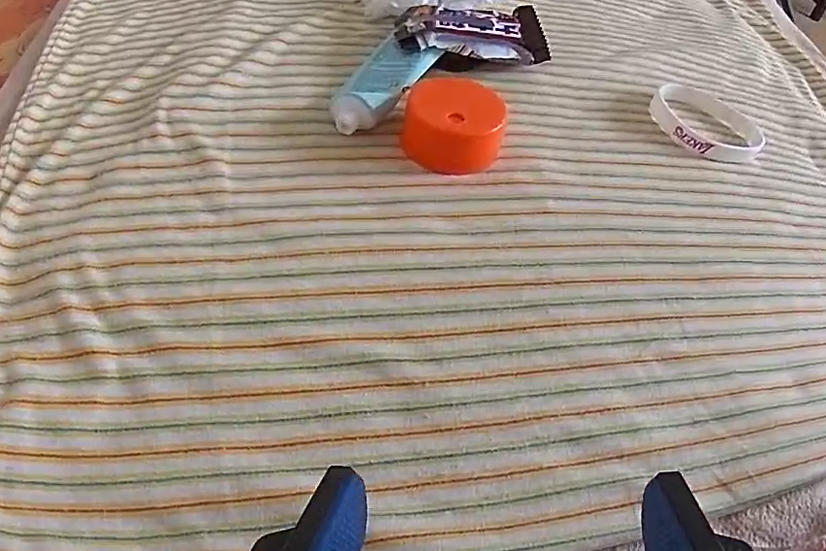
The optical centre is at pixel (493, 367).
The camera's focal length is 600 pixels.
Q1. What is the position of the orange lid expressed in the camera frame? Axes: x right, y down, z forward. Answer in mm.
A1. (-18, -89, 246)

